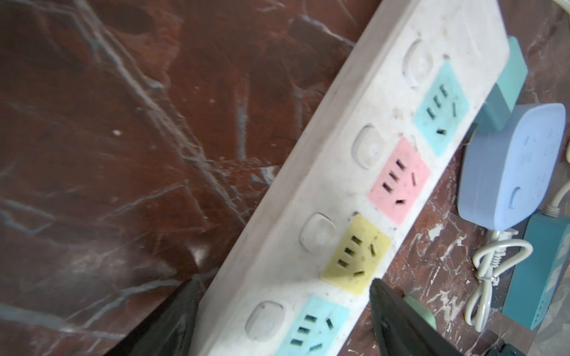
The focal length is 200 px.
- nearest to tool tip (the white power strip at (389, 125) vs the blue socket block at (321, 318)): blue socket block
